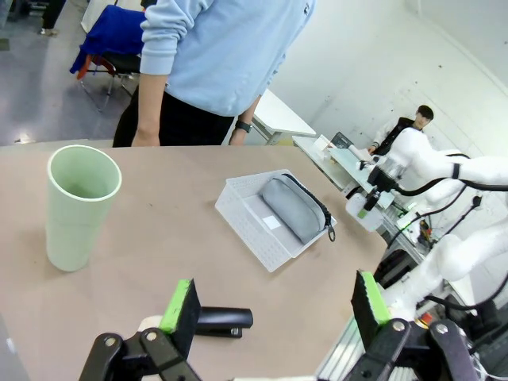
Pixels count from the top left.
- Would light from a torch held at the grey pouch have to travel right or left across the picture to reach the cup?
A. right B. left
- B
- Suppose a tracker confused the two and placed the cup at the grey pouch's location. In the image, is its error toward the left or right?
A. right B. left
- A
